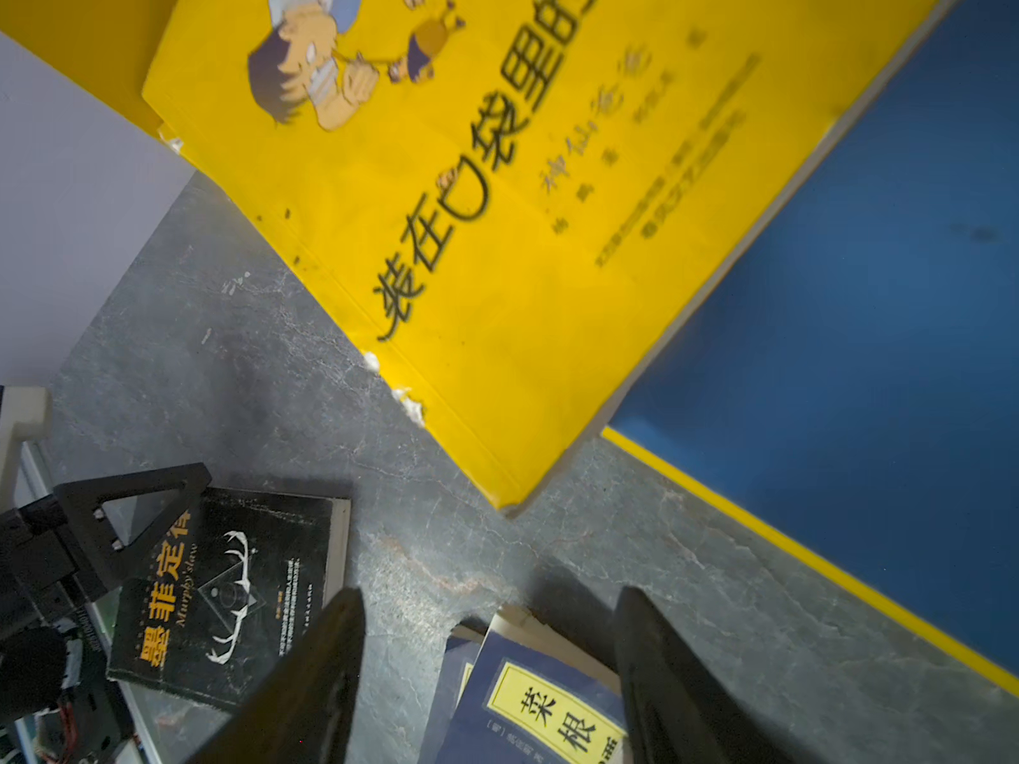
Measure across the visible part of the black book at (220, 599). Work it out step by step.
Real span ≈ 20.0 cm
Edges: (149, 686), (306, 496)
Apparent span = √((306 − 149)² + (686 − 496)²) = 246 px
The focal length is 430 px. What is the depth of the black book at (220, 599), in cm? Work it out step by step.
Depth = focal length × real span / apparent span = 430 × 20.0 / 246 = 35.0 cm
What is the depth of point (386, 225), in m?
0.115
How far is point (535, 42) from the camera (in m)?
0.101
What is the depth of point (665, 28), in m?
0.089
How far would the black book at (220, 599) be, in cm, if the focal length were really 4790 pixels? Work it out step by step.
Depth = focal length × real span / apparent span = 4790 × 20.0 / 246 = 389.4 cm
